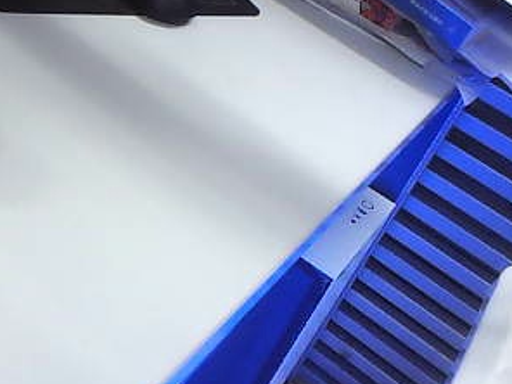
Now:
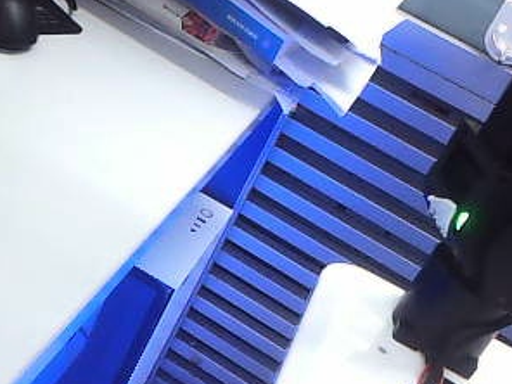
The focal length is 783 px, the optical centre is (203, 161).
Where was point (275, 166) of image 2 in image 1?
[444, 161]
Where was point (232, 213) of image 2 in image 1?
[394, 207]
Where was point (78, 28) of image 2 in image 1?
[256, 11]
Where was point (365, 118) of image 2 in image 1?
out of view
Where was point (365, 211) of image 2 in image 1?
out of view
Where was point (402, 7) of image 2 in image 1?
out of view
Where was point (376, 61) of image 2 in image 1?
out of view
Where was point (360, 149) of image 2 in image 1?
out of view
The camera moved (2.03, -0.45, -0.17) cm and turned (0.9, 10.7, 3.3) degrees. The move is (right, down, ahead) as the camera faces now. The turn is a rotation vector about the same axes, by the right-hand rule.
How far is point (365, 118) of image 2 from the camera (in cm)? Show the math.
Same point in image 1: out of view, so can't triangulate
Estimated depth ~ 104.8 cm
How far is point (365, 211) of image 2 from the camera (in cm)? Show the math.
Same point in image 1: out of view, so can't triangulate
Estimated depth ~ 110.6 cm
